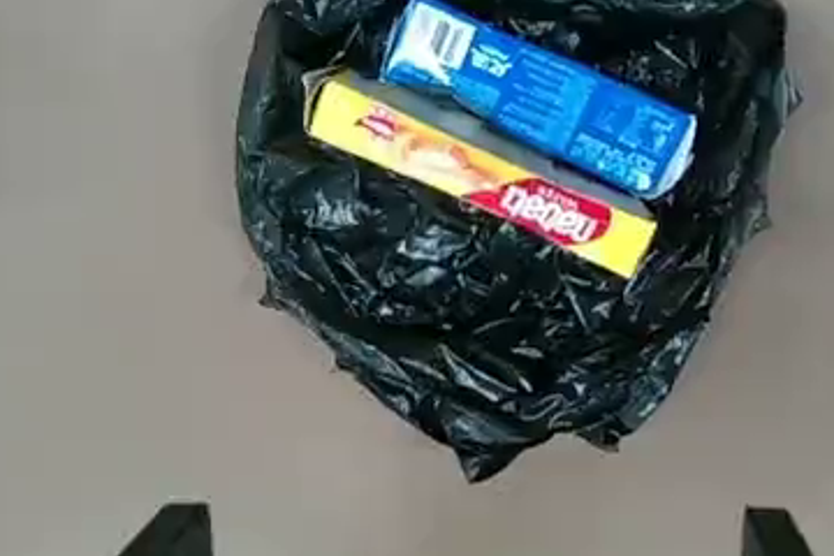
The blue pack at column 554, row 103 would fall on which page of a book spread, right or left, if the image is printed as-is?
Right.

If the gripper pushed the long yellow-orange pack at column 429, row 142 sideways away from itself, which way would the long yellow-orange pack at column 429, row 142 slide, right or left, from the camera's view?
Left.

